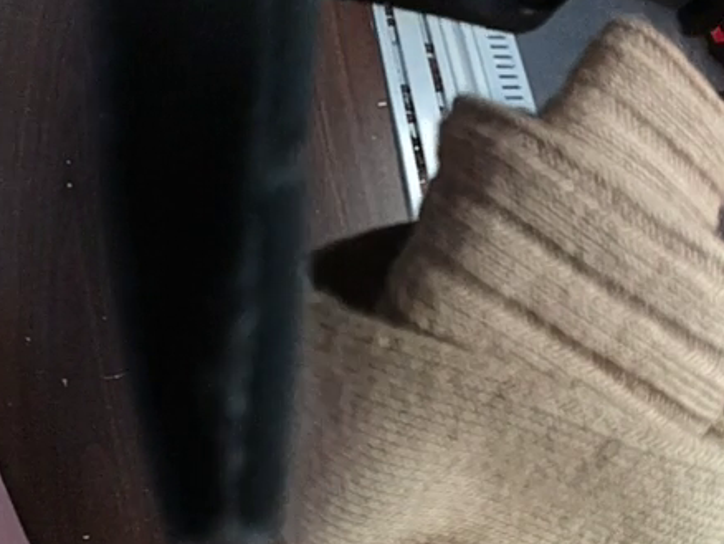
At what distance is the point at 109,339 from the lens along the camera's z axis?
397 mm

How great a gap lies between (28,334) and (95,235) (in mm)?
97

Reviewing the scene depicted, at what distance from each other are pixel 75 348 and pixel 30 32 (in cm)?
31.6

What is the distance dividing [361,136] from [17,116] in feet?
1.04

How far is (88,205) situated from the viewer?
16.44 inches

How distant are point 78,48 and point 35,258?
201 millimetres

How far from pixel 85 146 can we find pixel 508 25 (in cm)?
43.6

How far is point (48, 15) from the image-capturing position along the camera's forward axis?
1.488ft

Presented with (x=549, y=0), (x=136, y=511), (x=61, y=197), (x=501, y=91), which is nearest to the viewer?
(x=549, y=0)

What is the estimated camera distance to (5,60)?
0.44m

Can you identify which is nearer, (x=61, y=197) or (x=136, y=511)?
(x=136, y=511)

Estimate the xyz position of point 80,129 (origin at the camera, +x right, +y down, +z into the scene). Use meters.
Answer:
(-0.245, -0.122, 0.431)

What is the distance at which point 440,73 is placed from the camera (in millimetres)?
467

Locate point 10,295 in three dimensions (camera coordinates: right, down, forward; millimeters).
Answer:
(-289, 19, 396)

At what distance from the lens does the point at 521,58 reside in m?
0.47

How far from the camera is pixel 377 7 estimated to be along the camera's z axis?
478mm

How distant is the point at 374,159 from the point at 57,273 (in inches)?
10.82

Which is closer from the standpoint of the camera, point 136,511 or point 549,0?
point 549,0

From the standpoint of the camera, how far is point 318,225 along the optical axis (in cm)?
43.0

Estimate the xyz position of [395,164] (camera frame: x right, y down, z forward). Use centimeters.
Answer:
(2.7, -8.7, 44.5)

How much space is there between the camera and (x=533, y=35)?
0.48 metres

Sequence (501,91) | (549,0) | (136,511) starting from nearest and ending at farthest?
(549,0) → (136,511) → (501,91)

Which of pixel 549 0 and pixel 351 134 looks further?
pixel 351 134
